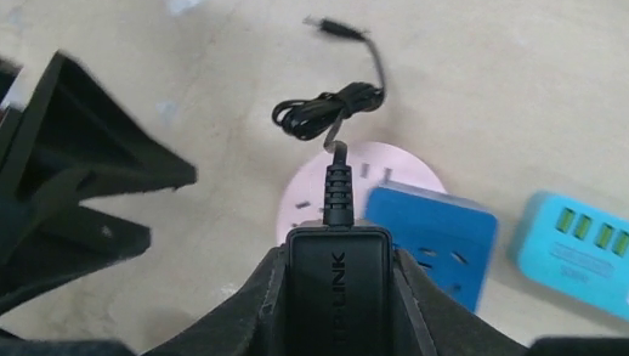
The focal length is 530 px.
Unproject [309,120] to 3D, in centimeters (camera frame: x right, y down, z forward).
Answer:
(-0.2, -2.6, 23.7)

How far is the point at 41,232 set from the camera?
0.240 m

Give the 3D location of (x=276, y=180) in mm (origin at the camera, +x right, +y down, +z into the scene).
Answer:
(-23, 1, 332)

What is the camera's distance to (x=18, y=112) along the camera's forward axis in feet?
0.584

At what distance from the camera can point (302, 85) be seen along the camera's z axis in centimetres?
32.7

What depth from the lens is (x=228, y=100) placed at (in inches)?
13.24

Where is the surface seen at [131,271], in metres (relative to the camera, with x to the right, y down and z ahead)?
(-0.119, 0.061, 0.352)

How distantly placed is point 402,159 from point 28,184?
18.6cm

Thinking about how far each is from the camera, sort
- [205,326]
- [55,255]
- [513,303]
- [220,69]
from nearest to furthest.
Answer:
[205,326]
[55,255]
[513,303]
[220,69]

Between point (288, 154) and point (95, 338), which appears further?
point (95, 338)

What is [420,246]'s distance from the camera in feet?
0.747

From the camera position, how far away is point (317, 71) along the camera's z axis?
1.066 feet

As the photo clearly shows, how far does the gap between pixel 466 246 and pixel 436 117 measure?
0.361 feet

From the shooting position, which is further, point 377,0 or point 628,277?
point 377,0

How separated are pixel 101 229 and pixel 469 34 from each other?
228mm

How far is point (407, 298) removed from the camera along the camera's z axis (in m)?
0.105

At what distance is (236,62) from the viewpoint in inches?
13.18

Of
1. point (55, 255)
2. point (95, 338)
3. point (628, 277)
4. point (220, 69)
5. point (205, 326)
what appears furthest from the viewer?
point (95, 338)

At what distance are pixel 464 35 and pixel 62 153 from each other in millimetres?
224

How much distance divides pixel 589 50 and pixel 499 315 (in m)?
0.164

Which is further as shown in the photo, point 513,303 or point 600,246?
point 513,303

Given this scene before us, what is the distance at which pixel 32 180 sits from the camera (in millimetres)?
171

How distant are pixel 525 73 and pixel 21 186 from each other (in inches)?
10.24
